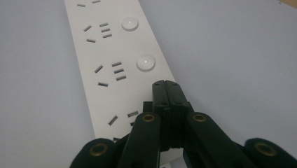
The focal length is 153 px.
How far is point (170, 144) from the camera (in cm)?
7.6
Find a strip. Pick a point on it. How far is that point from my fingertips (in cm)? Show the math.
Where the fingertips would meet: pixel (160, 92), depth ≈ 11.2 cm
Strip: pixel (105, 52), depth ≈ 12.3 cm
Ahead = object depth - fingertip depth = 12.3 - 11.2 = 1.1 cm
Right of the fingertips ≈ -4.4 cm
Down from the fingertips ≈ -3.2 cm
Distance = √(ahead² + right² + down²) = √(1.1² + (-4.4)² + (-3.2)²) = 5.6 cm
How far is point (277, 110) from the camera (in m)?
0.14
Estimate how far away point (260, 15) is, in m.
0.19
